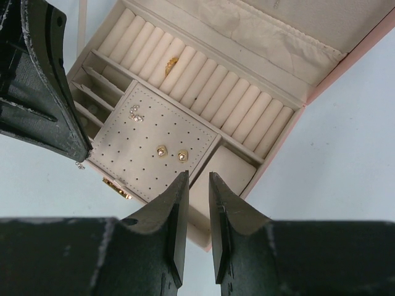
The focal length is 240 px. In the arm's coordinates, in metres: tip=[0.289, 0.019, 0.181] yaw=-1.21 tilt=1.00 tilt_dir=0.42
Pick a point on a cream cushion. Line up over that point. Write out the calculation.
Cream cushion: at (230, 173)
Where the gripper would land: (208, 176)
Offset right in the image ≈ 0.020 m
Offset up in the image ≈ 0.003 m
Image right, in the arm's axes = (cos(yaw), sin(yaw)) = (cos(-1.21), sin(-1.21)) = (0.353, -0.936)
Image up, in the arm's axes = (-sin(yaw), cos(yaw)) = (0.936, 0.353)
Move = offset right × image right + offset up × image up = 0.020 × (0.353, -0.936) + 0.003 × (0.936, 0.353) = (0.010, -0.018) m
New position = tip + move = (0.289, 0.019) + (0.010, -0.018) = (0.299, 0.001) m
Distance to move = √(0.010² + (-0.018)²) = 0.021 m
Lined up already (within 0.02 m)? 0.021 ≥ 0.02, so no
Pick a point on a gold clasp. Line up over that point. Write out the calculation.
Gold clasp: at (117, 189)
Where the gripper would land: (208, 176)
Offset right in the image ≈ -0.094 m
Offset up in the image ≈ -0.012 m
Image right, in the arm's axes = (cos(yaw), sin(yaw)) = (cos(-1.21), sin(-1.21)) = (0.353, -0.936)
Image up, in the arm's axes = (-sin(yaw), cos(yaw)) = (0.936, 0.353)
Move = offset right × image right + offset up × image up = -0.094 × (0.353, -0.936) + (-0.012) × (0.936, 0.353) = (-0.044, 0.084) m
New position = tip + move = (0.289, 0.019) + (-0.044, 0.084) = (0.245, 0.103) m
Distance to move = √((-0.044)² + 0.084²) = 0.095 m
Lined up already (within 0.02 m)? 0.095 ≥ 0.02, so no
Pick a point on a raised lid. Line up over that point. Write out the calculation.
Raised lid: at (272, 31)
Where the gripper would land: (208, 176)
Offset right in the image ≈ 0.057 m
Offset up in the image ≈ 0.118 m
Image right, in the arm's axes = (cos(yaw), sin(yaw)) = (cos(-1.21), sin(-1.21)) = (0.353, -0.936)
Image up, in the arm's axes = (-sin(yaw), cos(yaw)) = (0.936, 0.353)
Move = offset right × image right + offset up × image up = 0.057 × (0.353, -0.936) + 0.118 × (0.936, 0.353) = (0.131, -0.012) m
New position = tip + move = (0.289, 0.019) + (0.131, -0.012) = (0.420, 0.007) m
Distance to move = √(0.131² + (-0.012)²) = 0.132 m
Lined up already (within 0.02 m)? 0.132 ≥ 0.02, so no
